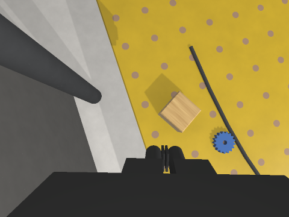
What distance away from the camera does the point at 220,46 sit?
12.11 inches

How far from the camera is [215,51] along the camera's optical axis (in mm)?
307

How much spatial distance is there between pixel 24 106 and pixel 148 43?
49.8 centimetres

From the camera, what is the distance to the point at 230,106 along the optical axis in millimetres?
298

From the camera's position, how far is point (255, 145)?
11.48 inches

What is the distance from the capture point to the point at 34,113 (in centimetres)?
65.3

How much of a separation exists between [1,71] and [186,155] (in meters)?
0.575

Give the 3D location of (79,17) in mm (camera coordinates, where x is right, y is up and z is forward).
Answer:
(-393, 554, 1165)

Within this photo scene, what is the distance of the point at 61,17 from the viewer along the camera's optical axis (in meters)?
1.165

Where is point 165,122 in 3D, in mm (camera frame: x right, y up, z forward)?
(35, -22, 296)

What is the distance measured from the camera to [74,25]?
1161mm

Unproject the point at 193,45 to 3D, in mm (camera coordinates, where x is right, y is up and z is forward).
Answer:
(85, 108, 308)

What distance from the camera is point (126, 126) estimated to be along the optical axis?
3.620 ft

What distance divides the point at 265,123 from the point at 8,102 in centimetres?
63.5

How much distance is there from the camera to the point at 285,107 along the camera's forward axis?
0.298 meters

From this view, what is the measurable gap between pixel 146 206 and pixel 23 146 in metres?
0.587
